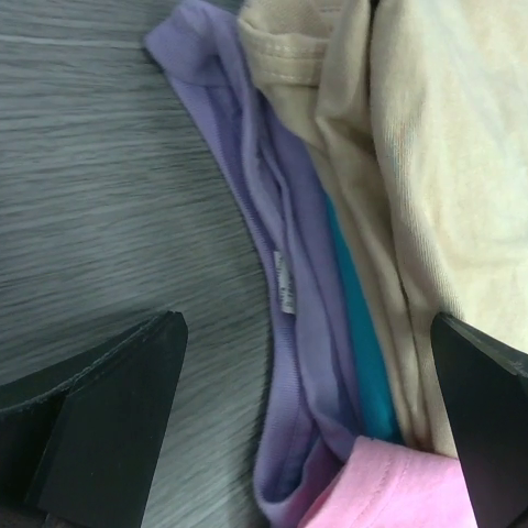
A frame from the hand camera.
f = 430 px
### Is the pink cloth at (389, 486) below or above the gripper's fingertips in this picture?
Below.

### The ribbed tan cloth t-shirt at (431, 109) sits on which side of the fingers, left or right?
Right.

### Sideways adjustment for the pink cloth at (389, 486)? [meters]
0.029 m to the right.

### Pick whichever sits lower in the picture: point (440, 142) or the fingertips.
The fingertips.

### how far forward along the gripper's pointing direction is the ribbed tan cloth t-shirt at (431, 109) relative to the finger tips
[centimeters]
3.3 cm.

